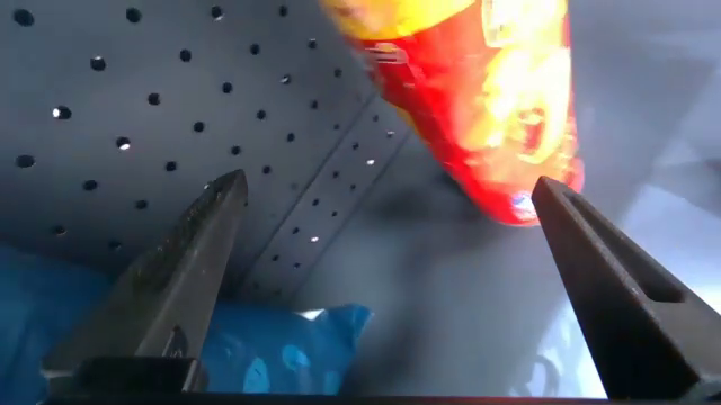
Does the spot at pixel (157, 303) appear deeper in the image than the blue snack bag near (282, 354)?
No.
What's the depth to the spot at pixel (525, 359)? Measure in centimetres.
19.9
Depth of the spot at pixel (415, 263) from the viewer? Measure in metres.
0.253
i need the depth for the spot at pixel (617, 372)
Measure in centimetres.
8.5
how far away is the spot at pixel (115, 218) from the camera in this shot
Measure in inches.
6.9
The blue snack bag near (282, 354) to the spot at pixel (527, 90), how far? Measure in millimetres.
169
